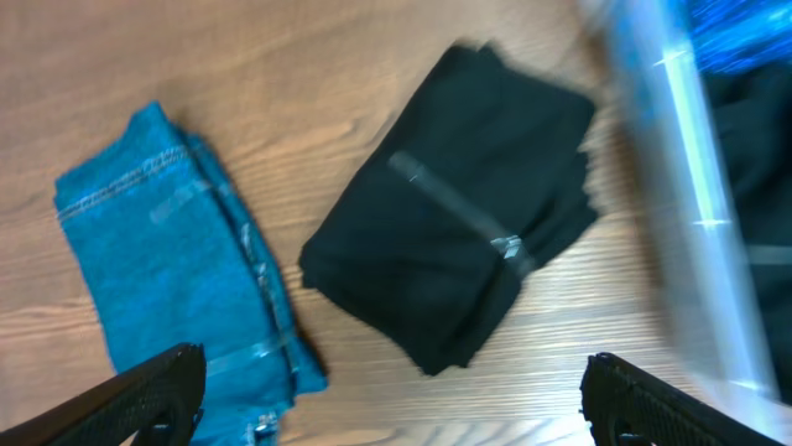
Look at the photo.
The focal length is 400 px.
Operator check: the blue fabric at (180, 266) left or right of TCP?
left
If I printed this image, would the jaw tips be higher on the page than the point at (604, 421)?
yes
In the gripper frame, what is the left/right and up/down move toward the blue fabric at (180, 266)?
left: 19.3 centimeters / down: 11.9 centimeters
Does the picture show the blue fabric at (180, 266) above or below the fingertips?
above
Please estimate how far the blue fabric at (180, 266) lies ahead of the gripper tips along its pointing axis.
23.2 centimeters
